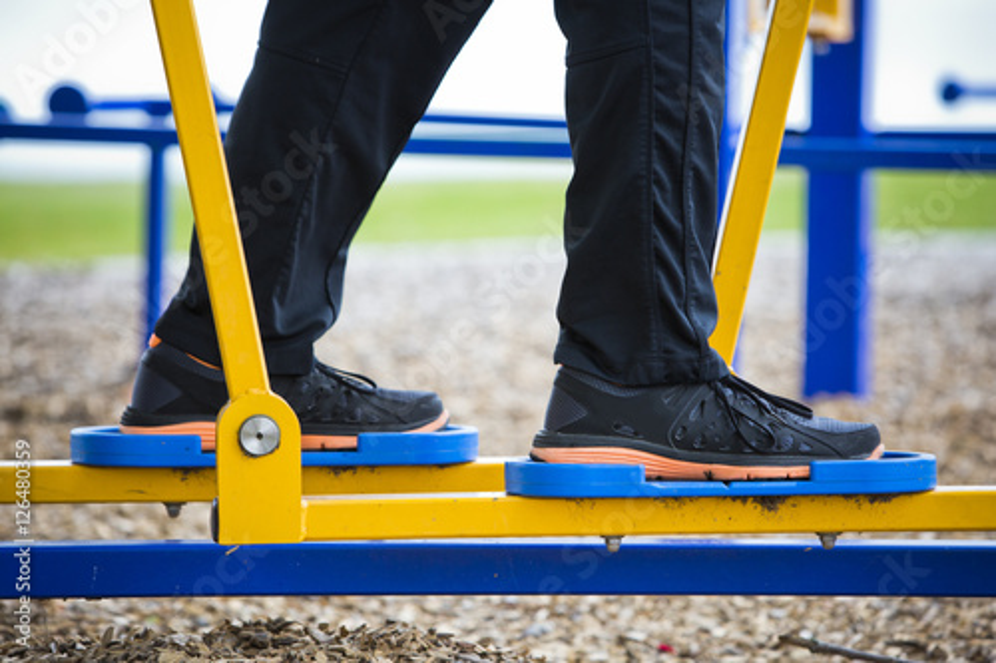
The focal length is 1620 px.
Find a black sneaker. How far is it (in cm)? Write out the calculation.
Position in the image: (692, 429)
Edge pixels: (548, 421), (879, 444)
Apparent size = √((879 − 548)² + (444 − 421)²) = 332 px
Actual size ≈ 28.5 cm
Depth = focal length × actual size ÷ apparent size = 1620 × 28.5 ÷ 332 = 139.1 cm
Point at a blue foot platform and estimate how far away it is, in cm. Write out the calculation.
Position in the image: (636, 484)
Edge pixels: (508, 484), (935, 476)
Apparent size = √((935 − 508)² + (484 − 476)²) = 427 px
Actual size ≈ 36.6 cm
Depth = focal length × actual size ÷ apparent size = 1620 × 36.6 ÷ 427 = 138.9 cm
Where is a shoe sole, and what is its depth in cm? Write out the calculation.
Position in the image: (672, 464)
Edge pixels: (532, 456), (879, 456)
Apparent size = 879 − 532 = 347 px
Actual size ≈ 29.7 cm
Depth = focal length × actual size ÷ apparent size = 1620 × 29.7 ÷ 347 = 138.7 cm
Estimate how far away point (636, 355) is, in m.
1.378
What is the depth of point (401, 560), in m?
1.492
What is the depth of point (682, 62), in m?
1.345
